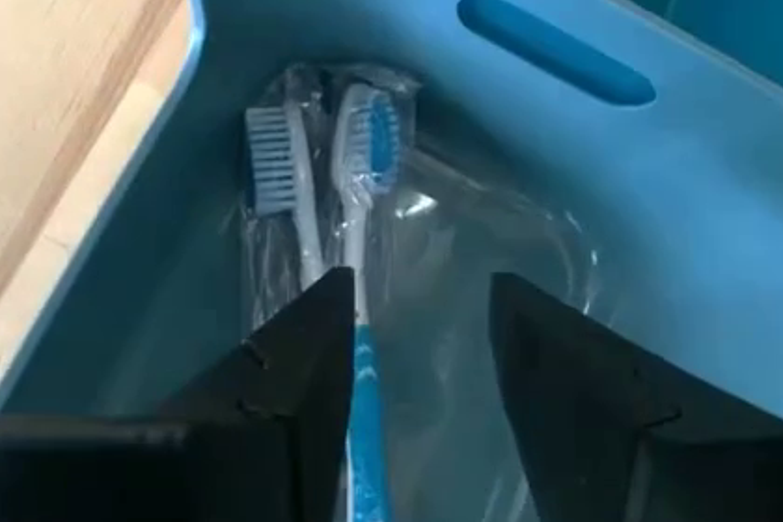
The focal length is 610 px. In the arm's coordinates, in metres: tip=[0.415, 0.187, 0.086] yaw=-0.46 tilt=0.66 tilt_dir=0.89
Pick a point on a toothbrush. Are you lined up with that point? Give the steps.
Toothbrush: pixel (280, 159)
Where the gripper would land if it went straight down: (370, 334)
Gap right in the image ≈ -0.027 m
Gap up in the image ≈ 0.045 m
Image right, in the arm's axes = (cos(yaw), sin(yaw)) = (cos(-0.46), sin(-0.46)) = (0.896, -0.444)
Image up, in the arm's axes = (-sin(yaw), cos(yaw)) = (0.444, 0.896)
Move = gap right × image right + gap up × image up = -0.027 × (0.896, -0.444) + 0.045 × (0.444, 0.896) = (-0.004, 0.052) m
New position = tip + move = (0.415, 0.187) + (-0.004, 0.052) = (0.411, 0.239) m
Length of the move = √((-0.004)² + 0.052²) = 0.052 m
Lined up (within 0.02 m)? 0.052 ≥ 0.02, so no
